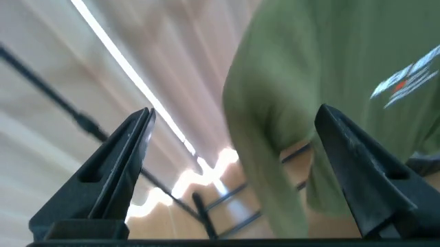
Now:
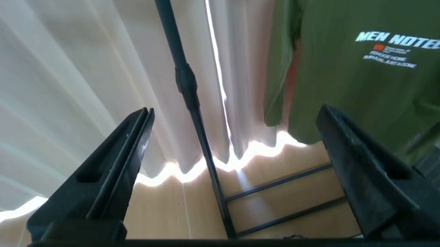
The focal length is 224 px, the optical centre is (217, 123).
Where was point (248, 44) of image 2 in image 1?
[172, 73]
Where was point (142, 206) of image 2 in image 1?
[136, 234]
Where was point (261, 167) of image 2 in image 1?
[235, 172]
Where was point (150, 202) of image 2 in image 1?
[142, 228]
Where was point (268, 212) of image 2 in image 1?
[245, 210]
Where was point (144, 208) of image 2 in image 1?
[138, 234]
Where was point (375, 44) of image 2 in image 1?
moved
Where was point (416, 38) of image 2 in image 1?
moved
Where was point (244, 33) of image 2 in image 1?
[165, 66]
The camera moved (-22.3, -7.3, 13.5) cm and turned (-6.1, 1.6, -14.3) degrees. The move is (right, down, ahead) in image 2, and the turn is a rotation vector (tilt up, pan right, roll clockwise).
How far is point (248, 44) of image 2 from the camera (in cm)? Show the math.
In image 1: (172, 73)
Lens distortion: small
Corrected for the turn = (172, 73) rotated by (6.1, -1.6, 14.3) degrees = (181, 36)
Disparity in x = 181 - 248 = -67 px
Pixels from centre = 181 - 217 = -36 px
Depth = (focal length * move right - pixels from centre * move ahead) / disparity = (224 * (-22.3) - (-36) * 13.5) / (-67) = (-4995.2 - (-486)) / (-67) = -4509.2 / (-67) = 67.3 cm
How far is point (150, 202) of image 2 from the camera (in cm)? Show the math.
In image 1: (142, 228)
Lens distortion: small
Corrected for the turn = (142, 228) rotated by (6.1, -1.6, 14.3) degrees = (118, 180)
Disparity in x = 118 - 150 = -32 px
Pixels from centre = 118 - 217 = -99 px
Depth = (focal length * move right - pixels from centre * move ahead) / disparity = (224 * (-22.3) - (-99) * 13.5) / (-32) = (-4995.2 - (-1336.5)) / (-32) = -3658.7 / (-32) = 114.3 cm
